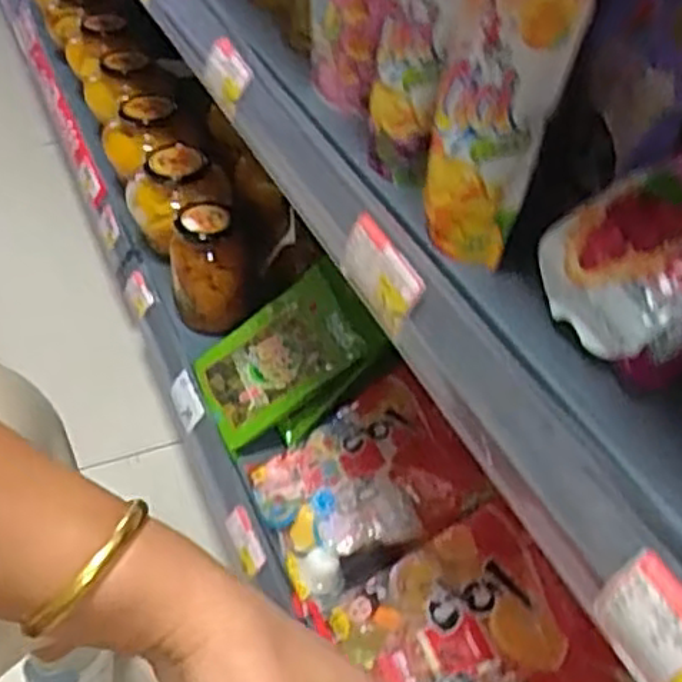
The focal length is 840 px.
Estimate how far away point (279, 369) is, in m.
0.852
